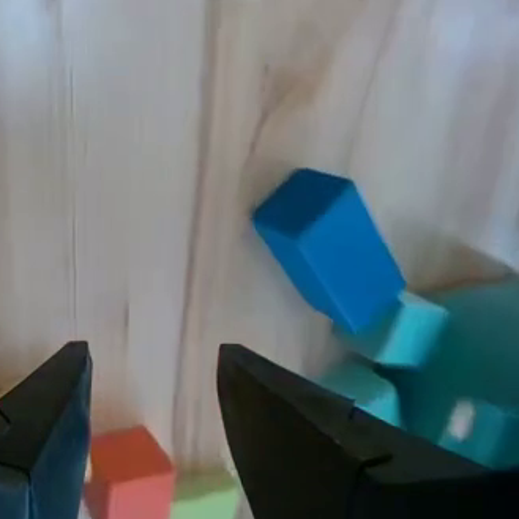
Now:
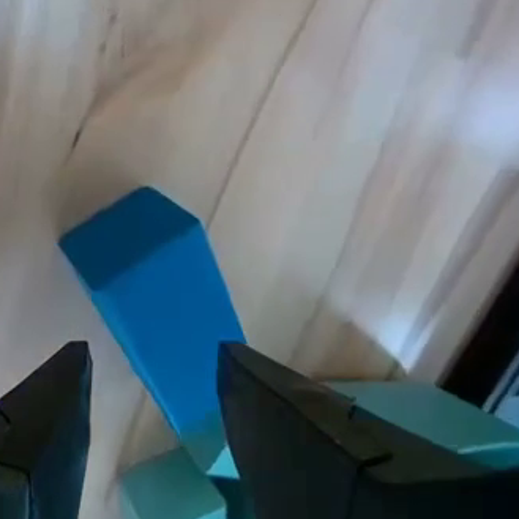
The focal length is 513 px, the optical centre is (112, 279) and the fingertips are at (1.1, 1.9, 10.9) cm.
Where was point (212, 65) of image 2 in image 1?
[331, 79]
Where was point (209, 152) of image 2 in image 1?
[336, 136]
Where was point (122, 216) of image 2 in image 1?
[293, 191]
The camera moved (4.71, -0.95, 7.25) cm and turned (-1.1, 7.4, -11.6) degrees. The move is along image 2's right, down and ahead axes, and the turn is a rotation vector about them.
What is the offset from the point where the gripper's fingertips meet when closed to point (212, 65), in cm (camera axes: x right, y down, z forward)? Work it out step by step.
In image 1: (331, 79)
Lens distortion: small
Without the rotation = (331, 79) rotated by (1.1, -7.4, 11.6) degrees = (292, 118)
Shift in x = 292 - 212 = 80 px
Pixels from centre = 292 - 112 = 180 px
Depth = (focal length × move right - pixels from centre × move ahead) / shift = (513 × 4.71 - 180 × 7.25) / 80 = (2416.23 - 1305) / 80 = 1111.23 / 80 = 13.9 cm
Right of the camera = (x - centre x) × depth / focal length = (212 - 112) × 13.9 / 513 = 2.7 cm
Down from the camera = (y - centre y) × depth / focal length = (65 - 279) × 13.9 / 513 = -5.8 cm
Offset = (right, down, depth) - fingertips = (2.7, -5.8, 13.9) - (1.1, 1.9, 10.9) = (1.6, -7.7, 3.0) cm
Would closing now pinch that exact spot? no
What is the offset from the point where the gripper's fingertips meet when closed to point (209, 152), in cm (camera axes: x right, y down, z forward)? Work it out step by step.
In image 1: (336, 136)
Lens distortion: small
Without the rotation = (336, 136) rotated by (1.1, -7.4, 11.6) degrees = (286, 172)
Shift in x = 286 - 209 = 77 px
Pixels from centre = 286 - 112 = 174 px
Depth = (focal length × move right - pixels from centre × move ahead) / shift = (513 × 4.71 - 174 × 7.25) / 77 = (2416.23 - 1261.5) / 77 = 1154.73 / 77 = 15.0 cm
Right of the camera = (x - centre x) × depth / focal length = (209 - 112) × 15.0 / 513 = 2.8 cm
Down from the camera = (y - centre y) × depth / focal length = (152 - 279) × 15.0 / 513 = -3.7 cm
Offset = (right, down, depth) - fingertips = (2.8, -3.7, 15.0) - (1.1, 1.9, 10.9) = (1.7, -5.6, 4.1) cm
Would closing now pinch that exact spot? no
